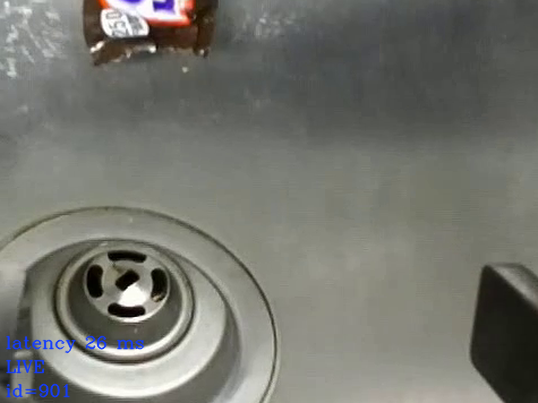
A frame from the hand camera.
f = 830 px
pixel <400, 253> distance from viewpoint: 28.5 cm.
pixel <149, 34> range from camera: 22.4 cm.
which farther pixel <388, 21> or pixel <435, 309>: Pixel <435, 309>.
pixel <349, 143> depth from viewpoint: 26.8 cm.
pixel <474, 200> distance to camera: 27.9 cm.
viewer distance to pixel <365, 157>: 27.0 cm.
